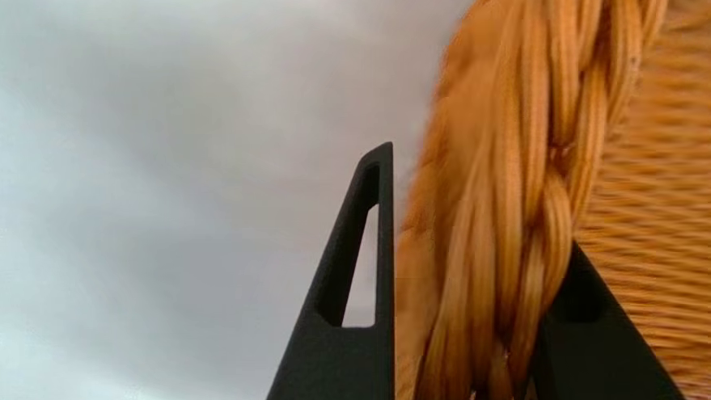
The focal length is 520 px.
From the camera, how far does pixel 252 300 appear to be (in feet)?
0.589

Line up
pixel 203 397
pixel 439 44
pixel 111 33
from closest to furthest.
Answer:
pixel 111 33
pixel 439 44
pixel 203 397

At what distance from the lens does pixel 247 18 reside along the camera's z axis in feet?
0.482

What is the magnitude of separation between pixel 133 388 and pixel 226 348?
32 mm

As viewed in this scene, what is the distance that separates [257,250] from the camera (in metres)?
0.173

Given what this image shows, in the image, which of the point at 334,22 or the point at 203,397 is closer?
the point at 334,22

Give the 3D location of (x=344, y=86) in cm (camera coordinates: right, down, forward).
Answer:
(-0.3, -3.5, 16.0)

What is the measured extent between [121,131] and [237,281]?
2.31 inches

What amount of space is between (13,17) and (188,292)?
8.9cm

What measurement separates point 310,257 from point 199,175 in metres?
0.045

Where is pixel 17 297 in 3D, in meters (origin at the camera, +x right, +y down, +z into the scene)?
(-0.097, 0.028, 0.159)

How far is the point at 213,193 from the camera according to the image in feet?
0.533

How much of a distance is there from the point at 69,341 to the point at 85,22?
9.5 centimetres

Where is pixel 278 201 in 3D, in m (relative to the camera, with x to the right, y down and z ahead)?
(-0.024, 0.000, 0.169)

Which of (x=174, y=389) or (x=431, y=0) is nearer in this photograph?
(x=431, y=0)

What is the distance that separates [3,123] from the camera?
0.466 ft

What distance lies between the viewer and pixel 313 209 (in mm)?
173

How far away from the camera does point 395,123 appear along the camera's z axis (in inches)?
6.65

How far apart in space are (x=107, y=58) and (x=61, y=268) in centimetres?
6.3

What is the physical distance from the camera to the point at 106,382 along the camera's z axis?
0.579 ft

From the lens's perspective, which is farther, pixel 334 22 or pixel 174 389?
pixel 174 389

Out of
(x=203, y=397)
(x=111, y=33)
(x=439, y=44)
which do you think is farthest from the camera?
(x=203, y=397)

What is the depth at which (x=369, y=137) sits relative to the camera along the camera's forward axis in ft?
0.554
